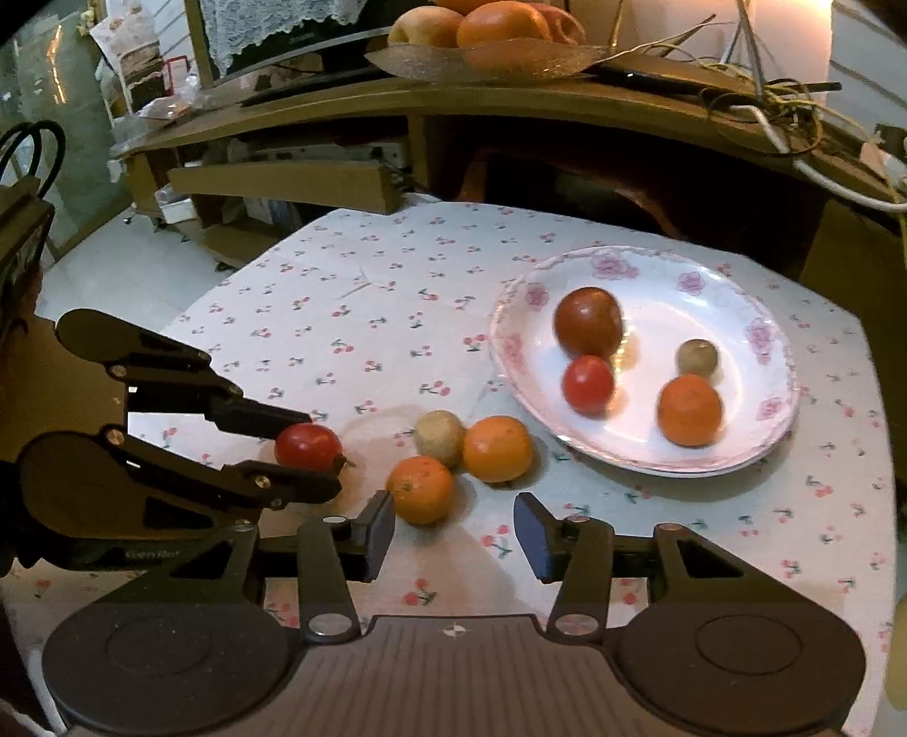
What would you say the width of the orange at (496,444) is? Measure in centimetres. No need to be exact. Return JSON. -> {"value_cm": 3}
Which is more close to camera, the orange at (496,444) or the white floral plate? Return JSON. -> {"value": "orange"}
